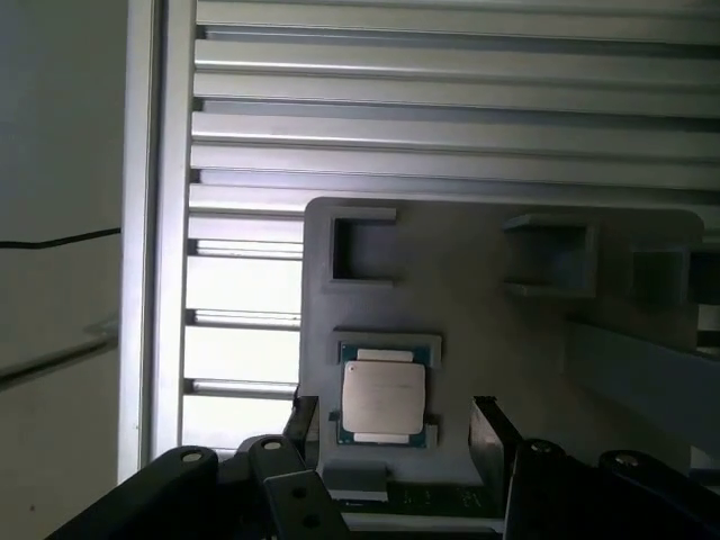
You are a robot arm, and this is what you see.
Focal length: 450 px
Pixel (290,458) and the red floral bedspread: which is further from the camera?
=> not found
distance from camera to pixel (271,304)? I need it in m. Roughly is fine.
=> about 0.25m
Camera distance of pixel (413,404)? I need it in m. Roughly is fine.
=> about 0.23m
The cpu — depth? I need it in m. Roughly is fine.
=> about 0.23m
